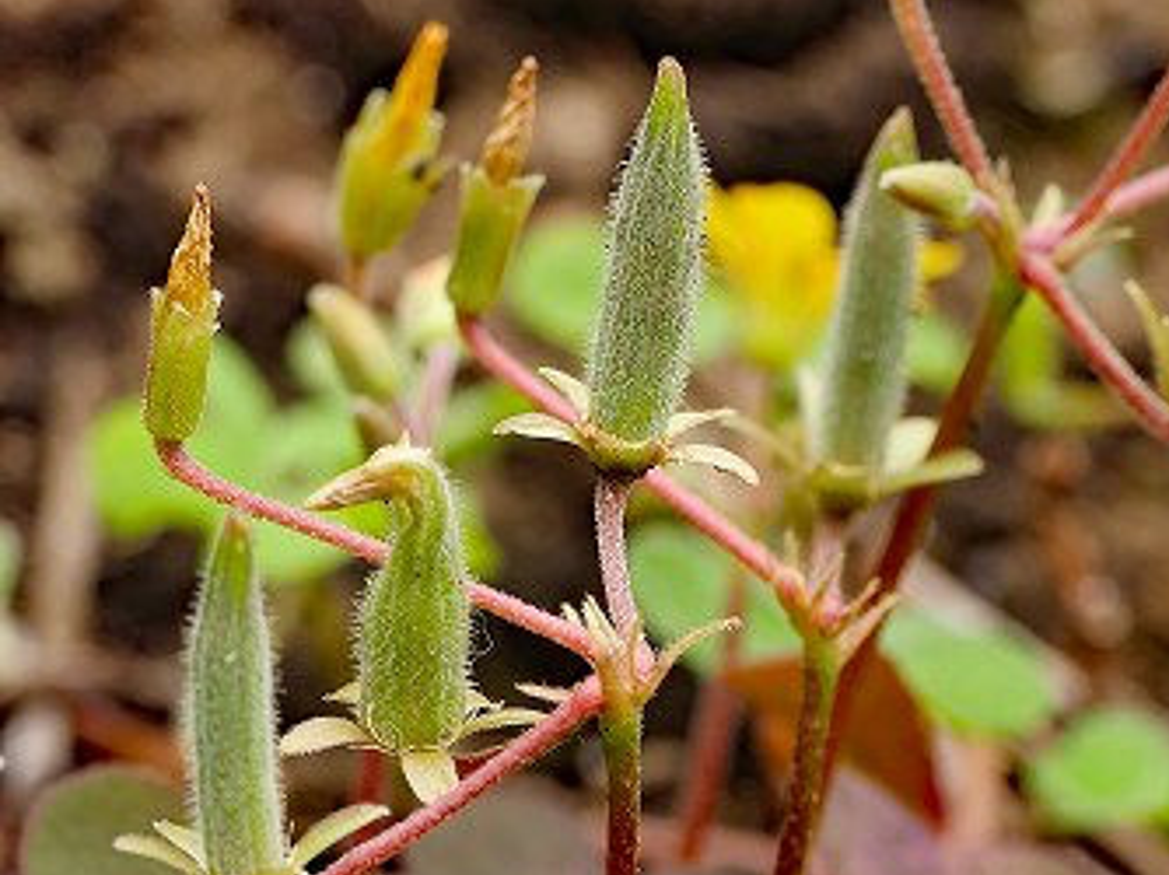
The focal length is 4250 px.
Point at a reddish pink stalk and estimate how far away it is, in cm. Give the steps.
Position in the image: (358, 544)
Opposite edges: (155, 449), (589, 645)
Apparent size = sqrt((589 - 155)**2 + (645 - 449)**2) = 476 px
Real size ~ 1.5 cm
Distance = focal length * real size / apparent size = 4250 * 1.5 / 476 = 13.4 cm
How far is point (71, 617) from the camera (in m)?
0.217
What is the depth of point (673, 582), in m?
0.196
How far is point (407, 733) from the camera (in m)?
0.129
